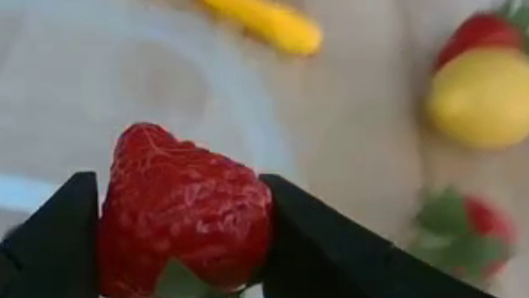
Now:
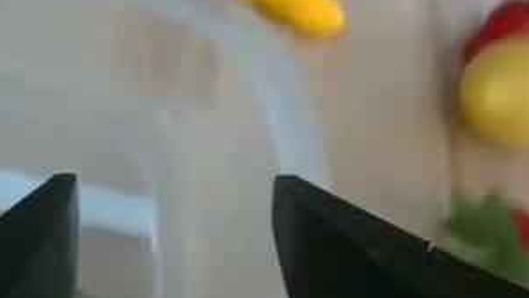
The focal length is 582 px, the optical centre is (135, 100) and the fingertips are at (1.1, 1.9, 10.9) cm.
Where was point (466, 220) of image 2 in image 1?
[432, 214]
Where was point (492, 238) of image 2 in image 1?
[452, 229]
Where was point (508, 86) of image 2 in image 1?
[465, 94]
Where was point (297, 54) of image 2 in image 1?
[274, 75]
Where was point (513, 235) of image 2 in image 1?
[468, 224]
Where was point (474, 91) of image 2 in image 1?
[438, 99]
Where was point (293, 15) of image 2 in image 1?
[275, 38]
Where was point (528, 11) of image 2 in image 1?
[489, 26]
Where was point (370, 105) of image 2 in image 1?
[345, 115]
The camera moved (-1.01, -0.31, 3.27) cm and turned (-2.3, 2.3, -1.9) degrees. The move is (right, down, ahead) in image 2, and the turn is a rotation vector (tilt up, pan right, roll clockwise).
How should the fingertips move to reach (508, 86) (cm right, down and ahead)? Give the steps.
Match in image 1: (465, 94)
Lens distortion: small
Corrected for the turn = (465, 94) rotated by (2.3, -2.3, 1.9) degrees = (435, 81)
Shift in x = 435 - 508 = -73 px
Pixels from centre = 435 - 135 = 300 px
Depth = (focal length * move right - pixels from centre * move ahead) / shift = (582 * (-1.01) - 300 * 3.27) / (-73) = (-587.82 - 981) / (-73) = -1568.82 / (-73) = 21.5 cm
Right of the camera = (x - centre x) * depth / focal length = (508 - 135) * 21.5 / 582 = 13.8 cm
Down from the camera = (y - centre y) * depth / focal length = (86 - 100) * 21.5 / 582 = -0.5 cm
Offset = (right, down, depth) - fingertips = (13.8, -0.5, 21.5) - (1.1, 1.9, 10.9) = (12.7, -2.4, 10.6) cm
Between the fingers? no
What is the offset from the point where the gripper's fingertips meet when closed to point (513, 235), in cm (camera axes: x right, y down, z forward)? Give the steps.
Match in image 1: (468, 224)
Lens distortion: small
Corrected for the turn = (468, 224) rotated by (2.3, -2.3, 1.9) degrees = (431, 208)
Shift in x = 431 - 513 = -82 px
Pixels from centre = 431 - 135 = 296 px
Depth = (focal length * move right - pixels from centre * move ahead) / shift = (582 * (-1.01) - 296 * 3.27) / (-82) = (-587.82 - 967.92) / (-82) = -1555.74 / (-82) = 19.0 cm
Right of the camera: about 12.5 cm
Down from the camera: about 4.5 cm
Offset = (right, down, depth) - fingertips = (12.5, 4.5, 19.0) - (1.1, 1.9, 10.9) = (11.4, 2.6, 8.1) cm
Between the fingers? no
